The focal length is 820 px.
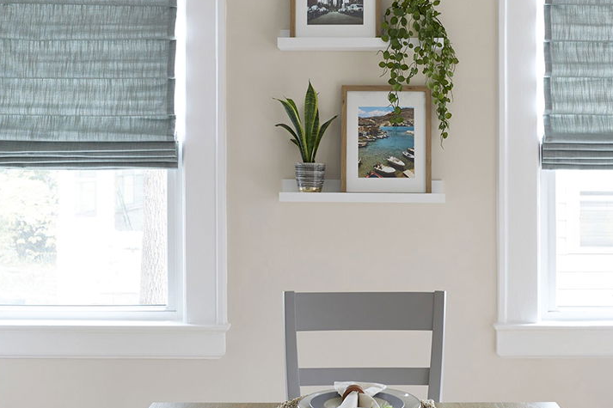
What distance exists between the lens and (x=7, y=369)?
2874 mm

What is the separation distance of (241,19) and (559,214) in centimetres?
128

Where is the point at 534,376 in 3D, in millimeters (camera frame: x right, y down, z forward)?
(778, 592, 2747)

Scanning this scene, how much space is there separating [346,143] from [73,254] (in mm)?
1044

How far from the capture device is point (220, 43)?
2.79 meters

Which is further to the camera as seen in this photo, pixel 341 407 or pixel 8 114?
pixel 8 114

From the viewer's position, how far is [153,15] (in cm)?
280

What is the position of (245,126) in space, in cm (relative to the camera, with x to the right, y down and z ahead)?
(-20, -26, 280)

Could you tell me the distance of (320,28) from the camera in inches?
108

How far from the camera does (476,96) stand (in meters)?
2.73

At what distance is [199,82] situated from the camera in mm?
2800

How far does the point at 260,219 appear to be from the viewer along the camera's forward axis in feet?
9.21

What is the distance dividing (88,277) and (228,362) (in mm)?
588

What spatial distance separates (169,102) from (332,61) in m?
0.56

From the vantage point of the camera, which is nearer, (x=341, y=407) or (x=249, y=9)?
(x=341, y=407)

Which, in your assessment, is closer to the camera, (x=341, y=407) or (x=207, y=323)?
(x=341, y=407)

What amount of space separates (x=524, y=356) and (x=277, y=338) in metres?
0.84

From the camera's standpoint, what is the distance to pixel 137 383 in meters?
2.85

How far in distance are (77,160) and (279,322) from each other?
87cm

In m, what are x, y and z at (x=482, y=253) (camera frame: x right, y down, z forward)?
(0.60, 0.17, 2.75)

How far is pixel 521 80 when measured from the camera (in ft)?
8.92
